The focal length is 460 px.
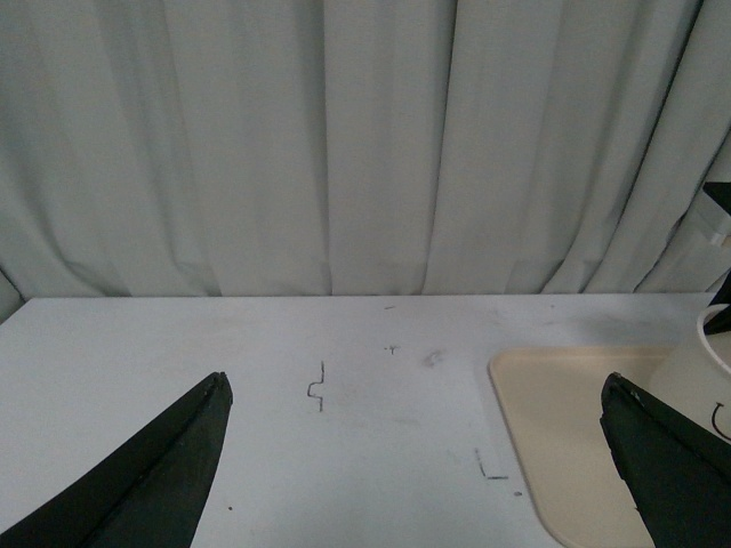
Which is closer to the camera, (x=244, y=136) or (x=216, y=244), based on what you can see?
(x=244, y=136)

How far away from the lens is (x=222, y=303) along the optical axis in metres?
0.58

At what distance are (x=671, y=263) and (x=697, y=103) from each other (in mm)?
208

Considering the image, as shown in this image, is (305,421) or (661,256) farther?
(661,256)

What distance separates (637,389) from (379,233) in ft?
1.44

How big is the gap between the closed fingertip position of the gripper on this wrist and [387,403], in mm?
347

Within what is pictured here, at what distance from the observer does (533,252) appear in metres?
0.56

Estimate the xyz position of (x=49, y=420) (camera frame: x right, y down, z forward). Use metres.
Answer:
(-0.290, 0.129, 0.415)

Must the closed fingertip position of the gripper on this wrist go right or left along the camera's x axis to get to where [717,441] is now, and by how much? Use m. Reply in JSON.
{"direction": "right", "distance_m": 0.052}

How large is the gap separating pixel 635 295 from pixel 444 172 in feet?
1.10

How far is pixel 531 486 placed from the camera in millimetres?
356

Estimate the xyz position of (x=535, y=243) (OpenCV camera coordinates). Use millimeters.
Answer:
(206, -45, 551)

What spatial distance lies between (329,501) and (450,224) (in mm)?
314

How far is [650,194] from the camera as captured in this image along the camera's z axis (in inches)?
19.91

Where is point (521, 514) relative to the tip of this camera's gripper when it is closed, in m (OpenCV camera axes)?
(0.108, 0.153, 0.236)

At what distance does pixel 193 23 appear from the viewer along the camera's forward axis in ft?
1.28

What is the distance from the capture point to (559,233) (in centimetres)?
54.5

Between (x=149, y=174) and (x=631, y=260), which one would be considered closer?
(x=149, y=174)

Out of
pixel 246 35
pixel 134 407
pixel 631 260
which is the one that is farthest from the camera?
pixel 631 260

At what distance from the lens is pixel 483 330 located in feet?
1.76

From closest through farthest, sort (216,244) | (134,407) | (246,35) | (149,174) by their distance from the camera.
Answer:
(246,35) → (134,407) → (149,174) → (216,244)

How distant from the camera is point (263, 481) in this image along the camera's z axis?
0.36 metres

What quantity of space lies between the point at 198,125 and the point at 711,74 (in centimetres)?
49.2

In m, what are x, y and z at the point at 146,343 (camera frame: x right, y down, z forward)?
(-0.246, 0.070, 0.512)

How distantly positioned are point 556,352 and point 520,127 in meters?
0.24

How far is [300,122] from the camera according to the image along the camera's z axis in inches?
17.61

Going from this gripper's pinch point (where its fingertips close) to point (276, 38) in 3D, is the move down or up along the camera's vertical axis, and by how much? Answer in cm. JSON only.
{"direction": "up", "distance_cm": 23.8}
